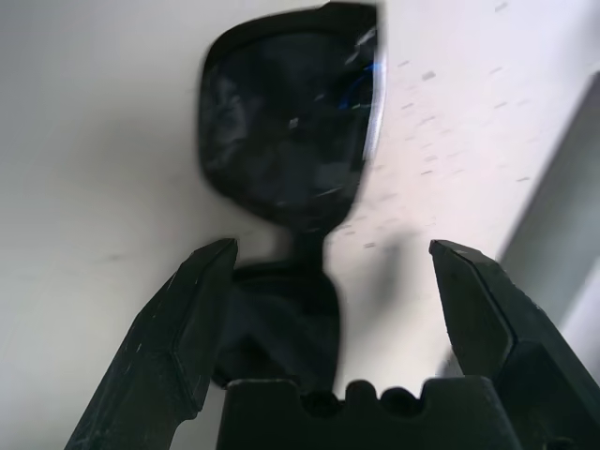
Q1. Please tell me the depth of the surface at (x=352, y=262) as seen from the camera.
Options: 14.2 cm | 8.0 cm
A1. 14.2 cm

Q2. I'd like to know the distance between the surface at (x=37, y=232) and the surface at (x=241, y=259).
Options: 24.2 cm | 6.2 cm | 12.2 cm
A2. 6.2 cm

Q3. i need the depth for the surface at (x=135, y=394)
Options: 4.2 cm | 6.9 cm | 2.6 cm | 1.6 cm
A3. 6.9 cm

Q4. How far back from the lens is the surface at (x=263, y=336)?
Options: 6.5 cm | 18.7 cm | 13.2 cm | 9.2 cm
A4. 13.2 cm

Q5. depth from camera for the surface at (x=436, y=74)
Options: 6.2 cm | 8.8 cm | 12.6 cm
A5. 12.6 cm

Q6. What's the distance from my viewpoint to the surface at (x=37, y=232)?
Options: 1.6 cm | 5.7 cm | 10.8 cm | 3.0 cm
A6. 10.8 cm

